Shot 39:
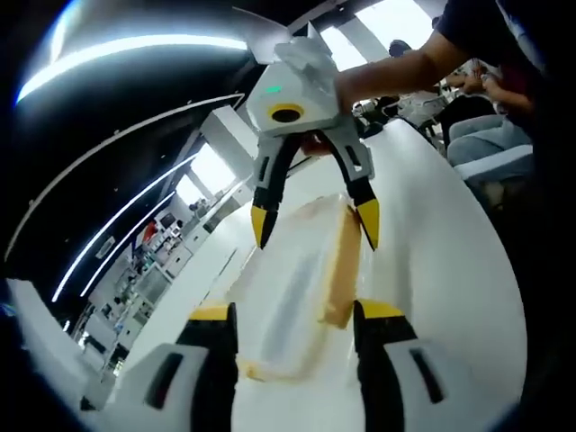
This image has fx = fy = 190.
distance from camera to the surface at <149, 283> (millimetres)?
roughly 1584 mm

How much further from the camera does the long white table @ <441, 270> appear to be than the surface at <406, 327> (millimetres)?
roughly 68 mm

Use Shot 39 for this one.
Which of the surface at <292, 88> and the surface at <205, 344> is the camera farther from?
the surface at <292, 88>

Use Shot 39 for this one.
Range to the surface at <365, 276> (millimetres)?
roughly 197 mm

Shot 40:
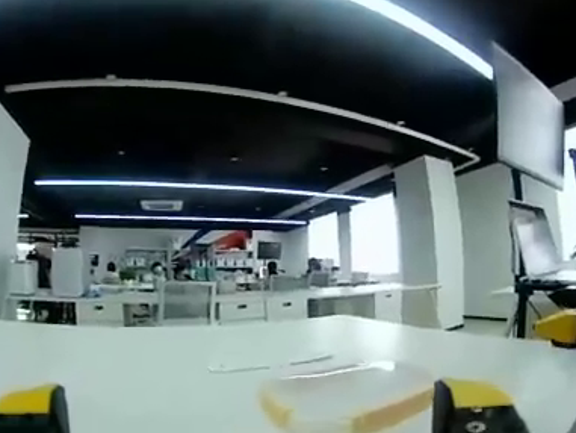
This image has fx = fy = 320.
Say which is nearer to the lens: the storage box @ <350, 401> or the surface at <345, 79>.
the storage box @ <350, 401>

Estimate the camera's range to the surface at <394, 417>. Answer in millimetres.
roughly 251 mm

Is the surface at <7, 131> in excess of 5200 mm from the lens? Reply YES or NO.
NO

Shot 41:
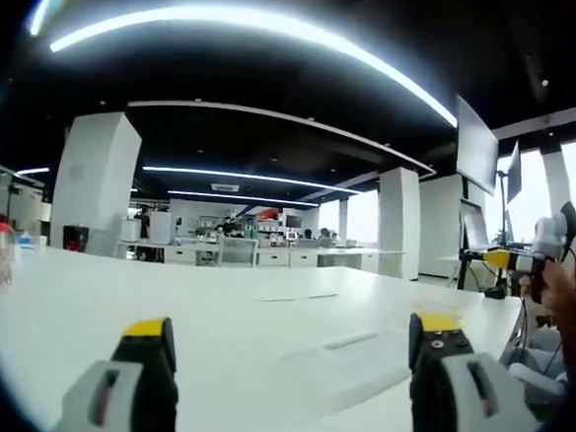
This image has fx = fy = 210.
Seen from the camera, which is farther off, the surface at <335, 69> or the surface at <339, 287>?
the surface at <335, 69>

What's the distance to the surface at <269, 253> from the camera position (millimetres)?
roughly 2646 mm

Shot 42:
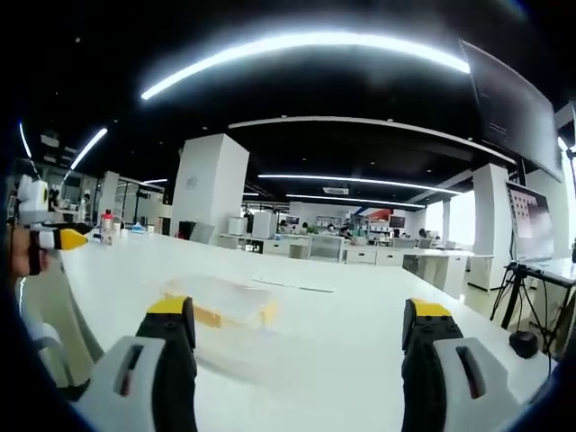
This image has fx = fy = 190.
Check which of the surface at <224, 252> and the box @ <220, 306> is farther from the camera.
the surface at <224, 252>

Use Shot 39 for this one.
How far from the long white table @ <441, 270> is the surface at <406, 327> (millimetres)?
roughly 111 mm

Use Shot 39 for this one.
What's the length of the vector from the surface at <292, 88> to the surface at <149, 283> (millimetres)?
roughly 2330 mm

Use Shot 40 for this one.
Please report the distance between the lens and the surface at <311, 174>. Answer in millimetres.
roughly 5538 mm

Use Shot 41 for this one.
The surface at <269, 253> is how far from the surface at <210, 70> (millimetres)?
roughly 2439 mm

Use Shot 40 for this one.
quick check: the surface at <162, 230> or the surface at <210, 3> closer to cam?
the surface at <210, 3>

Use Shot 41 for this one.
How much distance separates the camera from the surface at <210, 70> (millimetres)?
roughly 1931 mm

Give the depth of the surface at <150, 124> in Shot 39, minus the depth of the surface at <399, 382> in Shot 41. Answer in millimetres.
2222 mm

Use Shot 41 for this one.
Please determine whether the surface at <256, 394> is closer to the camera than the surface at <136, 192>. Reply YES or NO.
YES

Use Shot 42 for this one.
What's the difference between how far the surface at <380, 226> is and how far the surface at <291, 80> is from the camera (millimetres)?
roughly 3444 mm

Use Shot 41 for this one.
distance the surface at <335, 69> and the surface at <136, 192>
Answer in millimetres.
roughly 5856 mm

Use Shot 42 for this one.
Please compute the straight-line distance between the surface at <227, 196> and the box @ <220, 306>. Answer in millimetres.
roughly 3407 mm

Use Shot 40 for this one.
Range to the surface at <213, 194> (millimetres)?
roughly 5719 mm

